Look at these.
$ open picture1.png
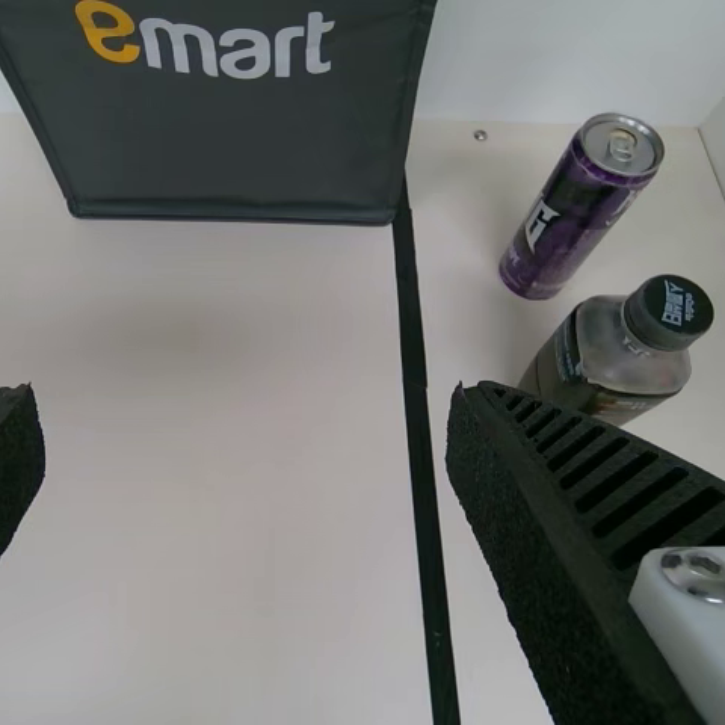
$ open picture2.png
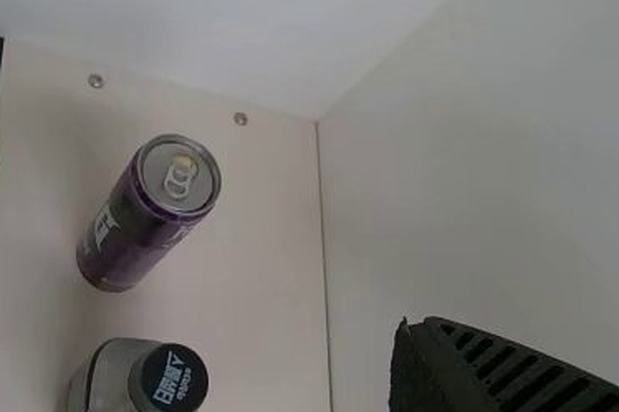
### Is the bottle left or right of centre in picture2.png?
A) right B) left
B

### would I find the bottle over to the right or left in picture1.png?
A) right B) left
A

